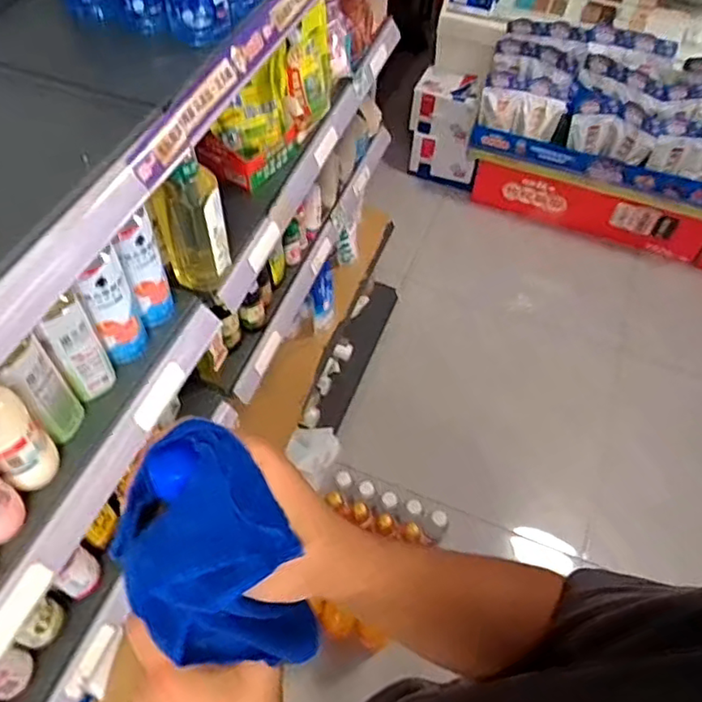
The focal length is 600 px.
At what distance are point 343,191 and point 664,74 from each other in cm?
129.4

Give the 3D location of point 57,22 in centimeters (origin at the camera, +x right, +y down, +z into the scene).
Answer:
(-36.2, -40.6, 74.4)

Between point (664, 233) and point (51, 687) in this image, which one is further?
point (664, 233)

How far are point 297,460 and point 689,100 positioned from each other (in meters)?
1.675

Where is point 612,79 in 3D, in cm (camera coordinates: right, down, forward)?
(84.8, -87.9, 195.4)

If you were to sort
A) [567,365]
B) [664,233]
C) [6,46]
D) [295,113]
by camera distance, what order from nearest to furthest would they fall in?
[6,46] < [295,113] < [567,365] < [664,233]

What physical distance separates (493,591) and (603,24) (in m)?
2.158

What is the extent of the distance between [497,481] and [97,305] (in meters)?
1.651

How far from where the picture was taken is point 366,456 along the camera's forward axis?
2.245 metres

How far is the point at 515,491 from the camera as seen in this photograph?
2016 mm

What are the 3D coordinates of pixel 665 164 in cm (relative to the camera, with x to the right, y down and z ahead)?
(103.3, -61.0, 197.7)

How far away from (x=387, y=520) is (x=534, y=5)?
6.101 ft

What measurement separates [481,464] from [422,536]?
0.662 m

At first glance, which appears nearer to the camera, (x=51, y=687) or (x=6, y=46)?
(x=6, y=46)

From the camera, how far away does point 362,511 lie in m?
1.460

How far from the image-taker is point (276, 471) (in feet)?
1.115

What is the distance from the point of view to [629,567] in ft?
5.373

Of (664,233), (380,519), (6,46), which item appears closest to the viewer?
(6,46)

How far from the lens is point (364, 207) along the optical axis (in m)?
1.639

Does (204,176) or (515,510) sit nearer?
(204,176)

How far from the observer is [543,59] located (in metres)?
1.979

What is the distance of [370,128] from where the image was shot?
1.416 m

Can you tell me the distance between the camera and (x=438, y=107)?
2197 millimetres
